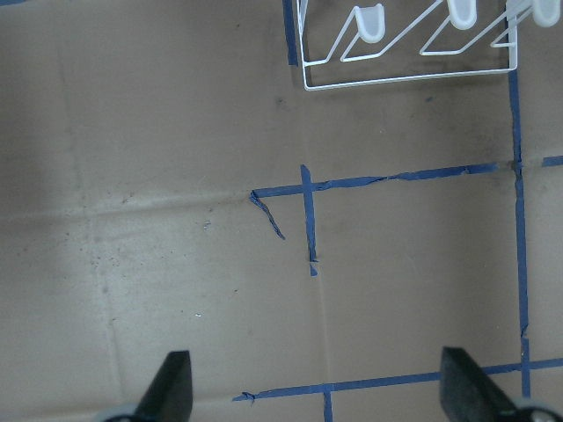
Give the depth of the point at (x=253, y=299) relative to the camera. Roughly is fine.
48 cm

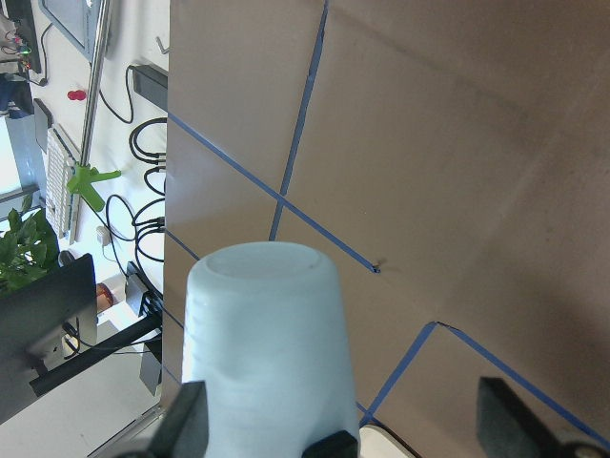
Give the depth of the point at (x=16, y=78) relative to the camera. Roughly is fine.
139 cm

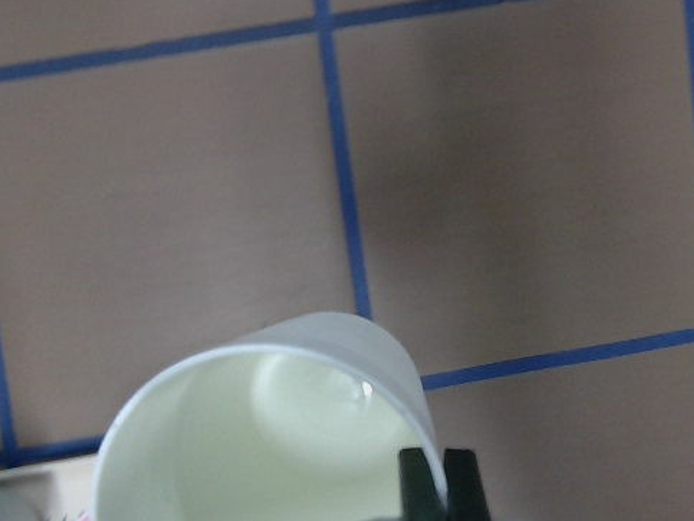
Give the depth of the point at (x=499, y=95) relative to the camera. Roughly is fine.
43 cm

